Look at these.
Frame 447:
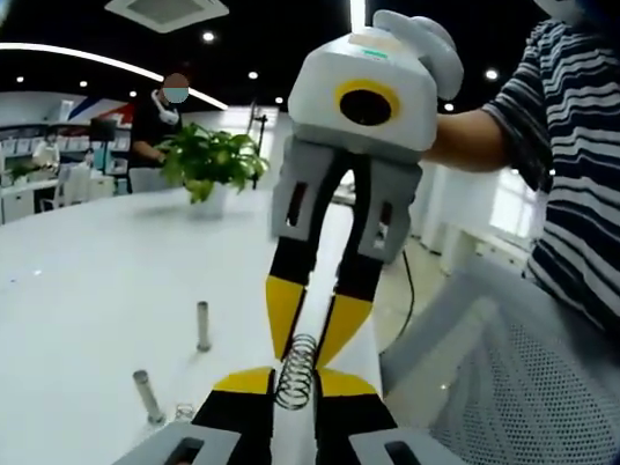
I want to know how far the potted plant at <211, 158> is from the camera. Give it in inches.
28.1 inches
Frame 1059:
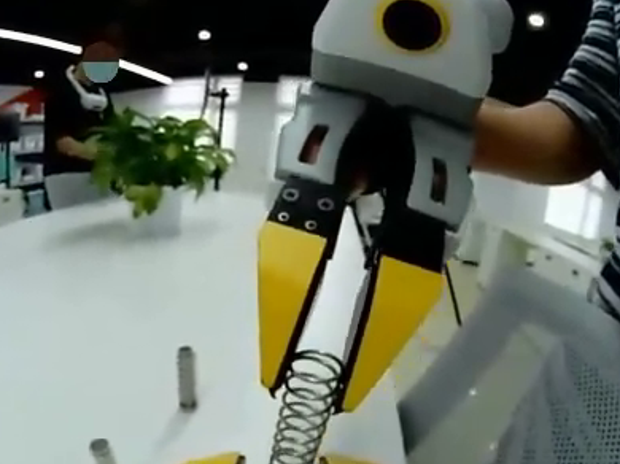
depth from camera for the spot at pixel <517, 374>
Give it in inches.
8.5 inches
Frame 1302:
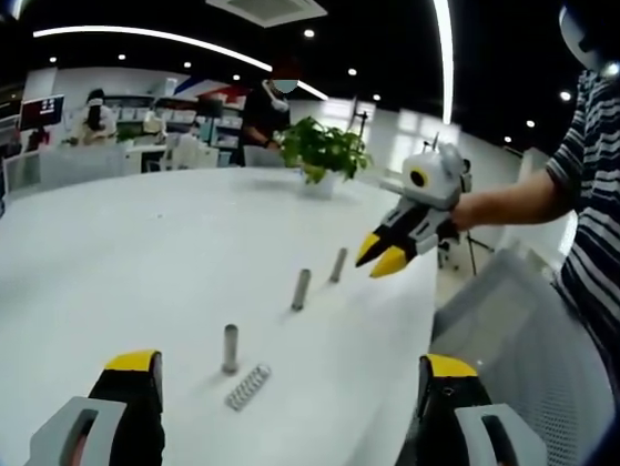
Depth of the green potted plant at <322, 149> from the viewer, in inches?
34.8 inches
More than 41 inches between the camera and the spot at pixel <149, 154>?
Yes
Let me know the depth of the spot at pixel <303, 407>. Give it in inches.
6.5 inches
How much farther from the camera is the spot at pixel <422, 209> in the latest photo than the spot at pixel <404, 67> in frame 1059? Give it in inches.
6.9 inches
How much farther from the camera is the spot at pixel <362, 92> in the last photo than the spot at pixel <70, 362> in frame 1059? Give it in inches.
166.2 inches
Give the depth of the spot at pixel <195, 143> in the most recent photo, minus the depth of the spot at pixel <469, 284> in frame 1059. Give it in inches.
-39.5 inches
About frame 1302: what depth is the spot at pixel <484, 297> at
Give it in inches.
11.2 inches
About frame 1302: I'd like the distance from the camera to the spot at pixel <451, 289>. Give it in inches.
90.9 inches
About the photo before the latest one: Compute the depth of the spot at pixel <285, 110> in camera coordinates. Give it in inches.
183.0 inches
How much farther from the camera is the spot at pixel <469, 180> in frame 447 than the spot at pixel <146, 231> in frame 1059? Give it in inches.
121.5 inches
